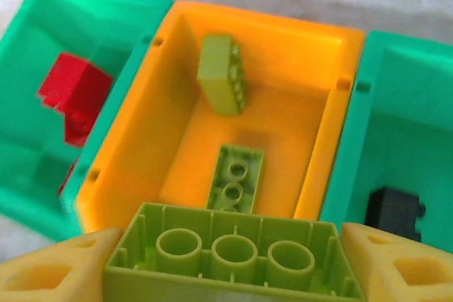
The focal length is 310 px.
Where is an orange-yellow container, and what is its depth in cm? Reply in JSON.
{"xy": [157, 154], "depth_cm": 22.0}
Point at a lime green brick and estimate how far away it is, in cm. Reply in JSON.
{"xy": [221, 75], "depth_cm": 19.2}
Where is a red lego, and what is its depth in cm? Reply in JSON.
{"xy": [74, 88], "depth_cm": 22.5}
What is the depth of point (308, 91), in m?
0.235
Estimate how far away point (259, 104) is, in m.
0.249
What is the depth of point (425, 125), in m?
0.219
